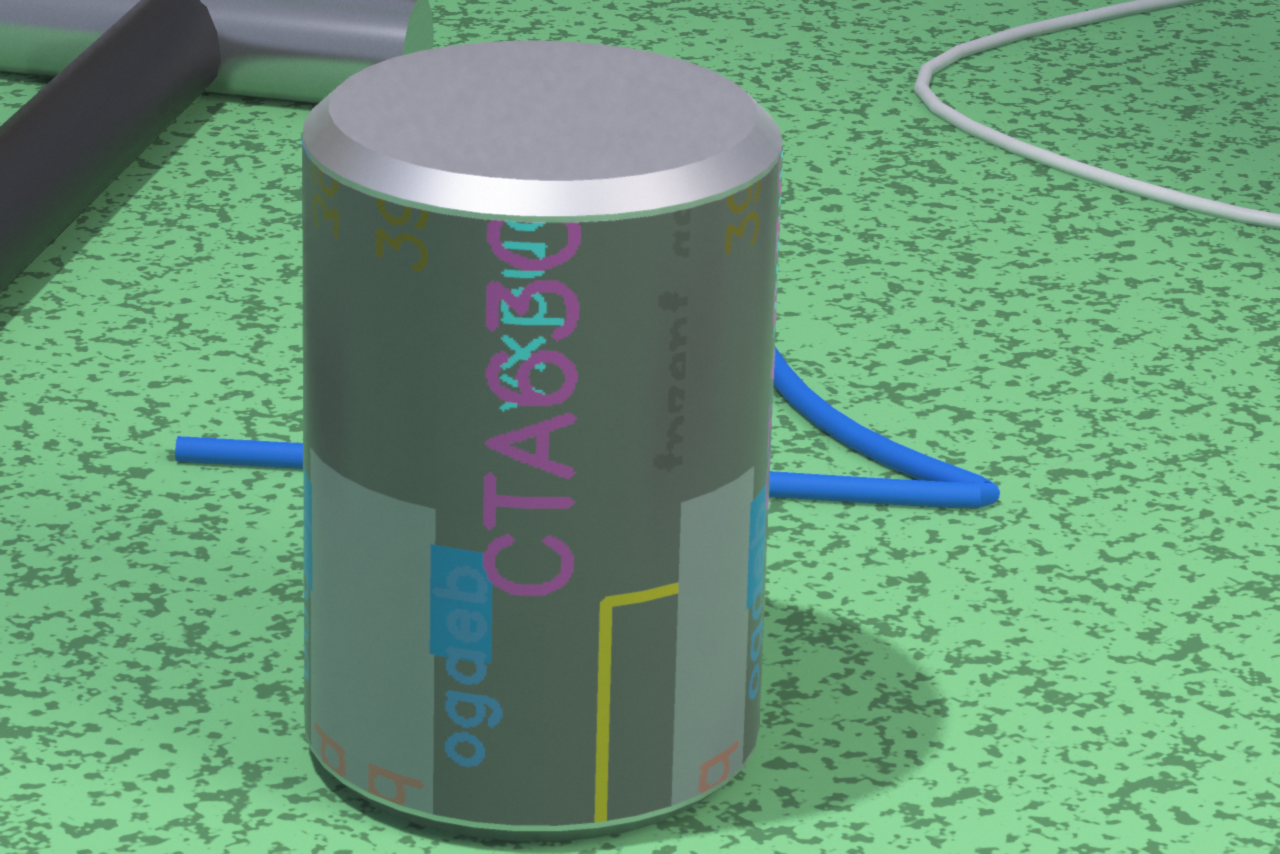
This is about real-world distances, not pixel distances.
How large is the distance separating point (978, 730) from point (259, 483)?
0.157 m

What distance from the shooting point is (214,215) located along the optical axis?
95.3cm

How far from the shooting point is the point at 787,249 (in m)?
0.943

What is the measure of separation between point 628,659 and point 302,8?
0.355 m

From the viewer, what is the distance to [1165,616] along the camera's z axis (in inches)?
30.78

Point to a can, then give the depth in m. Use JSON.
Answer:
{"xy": [537, 434], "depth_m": 0.668}

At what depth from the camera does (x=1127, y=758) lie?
28.80 inches

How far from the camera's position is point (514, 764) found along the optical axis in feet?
2.264

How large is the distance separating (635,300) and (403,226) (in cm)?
3.6

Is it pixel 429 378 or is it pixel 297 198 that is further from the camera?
pixel 297 198

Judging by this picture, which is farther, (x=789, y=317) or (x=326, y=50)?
(x=326, y=50)

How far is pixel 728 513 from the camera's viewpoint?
690 millimetres

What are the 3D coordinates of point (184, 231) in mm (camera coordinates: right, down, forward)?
(-96, -41, 944)

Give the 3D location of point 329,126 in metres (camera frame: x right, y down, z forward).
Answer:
(-0.047, -0.046, 0.678)

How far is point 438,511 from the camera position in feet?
2.219

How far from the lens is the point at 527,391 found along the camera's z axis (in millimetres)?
665

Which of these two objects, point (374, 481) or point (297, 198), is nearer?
point (374, 481)

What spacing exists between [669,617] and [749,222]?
0.063m
